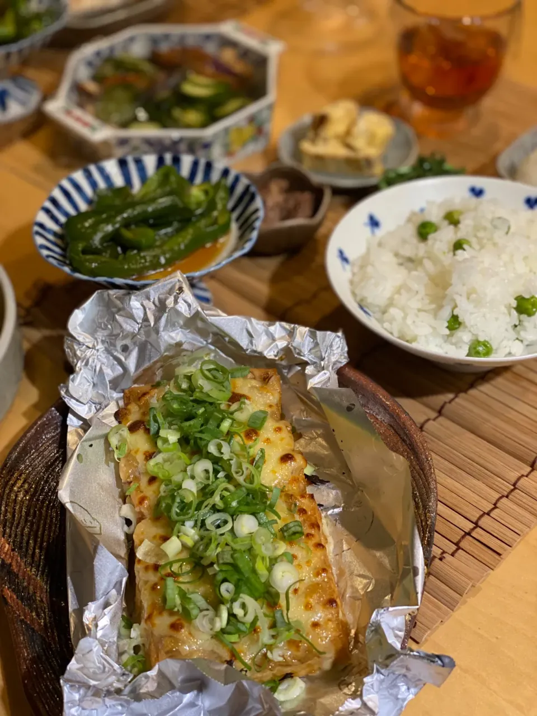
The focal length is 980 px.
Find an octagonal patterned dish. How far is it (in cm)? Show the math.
Pixel: (174, 139)
Edges: (45, 102), (275, 85)
Size in pixels = √((275 - 45)² + (102 - 85)²) = 231 px
Actual size ≈ 15.7 cm
Depth = focal length · actual size / size in pixels = 980 · 15.7 / 231 = 66.6 cm
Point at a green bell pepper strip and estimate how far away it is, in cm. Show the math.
Pixel: (163, 250)
Edges: (80, 272), (230, 216)
Size in pixels = √((230 - 80)² + (272 - 216)²) = 160 px
Actual size ≈ 8.7 cm
Depth = focal length · actual size / size in pixels = 980 · 8.7 / 160 = 53.3 cm
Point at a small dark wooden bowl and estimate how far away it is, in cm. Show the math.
Pixel: (290, 227)
Edges: (281, 253), (300, 170)
Size in pixels = √((300 - 281)² + (253 - 170)²) = 85 px
Actual size ≈ 5.0 cm
Depth = focal length · actual size / size in pixels = 980 · 5.0 / 85 = 57.6 cm
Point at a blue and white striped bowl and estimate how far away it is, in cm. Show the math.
Pixel: (134, 178)
Edges: (37, 214), (260, 199)
Size in pixels = √((260 - 37)² + (214 - 199)²) = 224 px
Actual size ≈ 12.8 cm
Depth = focal length · actual size / size in pixels = 980 · 12.8 / 224 = 56.0 cm
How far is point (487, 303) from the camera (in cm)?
48.6
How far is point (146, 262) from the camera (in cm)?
52.8
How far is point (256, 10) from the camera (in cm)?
88.5
